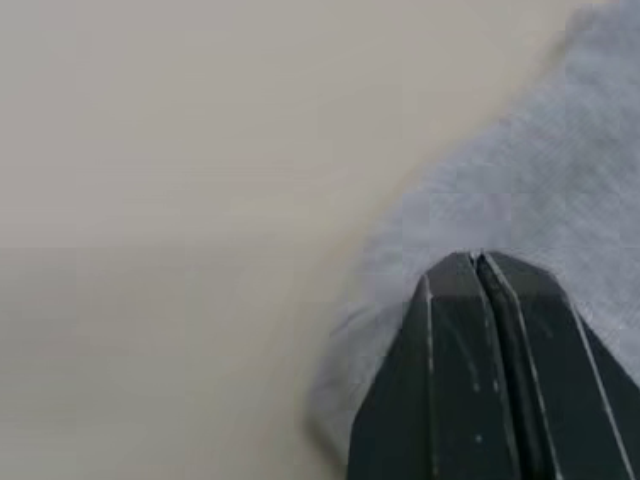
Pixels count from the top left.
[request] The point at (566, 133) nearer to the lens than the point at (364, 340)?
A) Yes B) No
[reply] B
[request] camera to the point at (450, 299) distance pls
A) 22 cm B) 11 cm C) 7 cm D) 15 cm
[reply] C
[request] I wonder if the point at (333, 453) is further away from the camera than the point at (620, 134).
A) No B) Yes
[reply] A
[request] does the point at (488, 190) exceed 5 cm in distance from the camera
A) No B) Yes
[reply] B
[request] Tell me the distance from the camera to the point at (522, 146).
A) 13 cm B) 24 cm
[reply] A
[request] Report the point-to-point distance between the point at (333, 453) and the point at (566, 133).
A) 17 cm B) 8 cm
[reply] B
